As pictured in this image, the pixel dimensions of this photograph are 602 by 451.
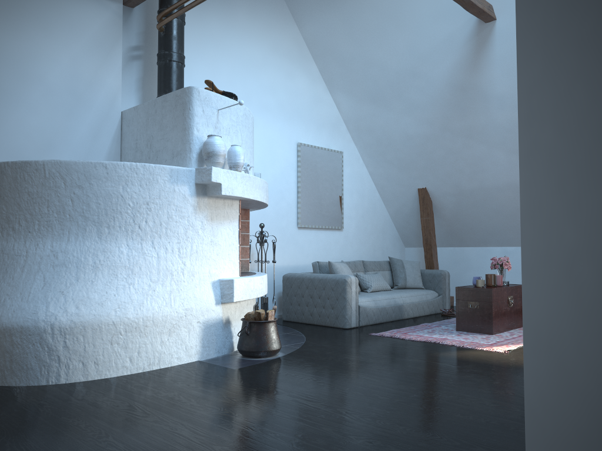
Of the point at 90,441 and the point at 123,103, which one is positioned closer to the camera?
the point at 90,441

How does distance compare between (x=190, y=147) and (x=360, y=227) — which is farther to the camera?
(x=360, y=227)

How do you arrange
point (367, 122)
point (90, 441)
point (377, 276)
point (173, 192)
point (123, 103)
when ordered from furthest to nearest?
point (367, 122)
point (377, 276)
point (123, 103)
point (173, 192)
point (90, 441)

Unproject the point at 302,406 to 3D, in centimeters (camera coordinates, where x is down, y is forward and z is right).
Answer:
(104, 299, 1)

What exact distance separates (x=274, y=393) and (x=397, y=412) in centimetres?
80

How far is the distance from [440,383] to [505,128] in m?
4.26

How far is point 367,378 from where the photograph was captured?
365 cm

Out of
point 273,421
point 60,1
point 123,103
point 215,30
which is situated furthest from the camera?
point 215,30

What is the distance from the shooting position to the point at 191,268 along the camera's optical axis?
4.30 metres

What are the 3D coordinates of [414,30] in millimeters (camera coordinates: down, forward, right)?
(-2428, 6476, 1413)

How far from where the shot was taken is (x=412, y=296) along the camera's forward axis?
7037 mm

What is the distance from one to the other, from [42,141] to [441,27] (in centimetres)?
461

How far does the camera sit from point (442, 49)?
21.1 ft

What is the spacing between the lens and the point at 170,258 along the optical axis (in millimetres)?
4183

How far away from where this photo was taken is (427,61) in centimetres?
665

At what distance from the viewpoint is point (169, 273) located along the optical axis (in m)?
4.14

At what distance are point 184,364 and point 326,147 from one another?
14.7ft

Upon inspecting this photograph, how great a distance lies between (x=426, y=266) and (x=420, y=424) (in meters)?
5.68

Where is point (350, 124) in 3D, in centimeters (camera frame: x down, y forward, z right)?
(-155, 804, 76)

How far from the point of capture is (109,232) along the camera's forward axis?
4.00m

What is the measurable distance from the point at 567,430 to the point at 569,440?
0.01m

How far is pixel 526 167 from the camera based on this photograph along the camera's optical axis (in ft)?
2.92
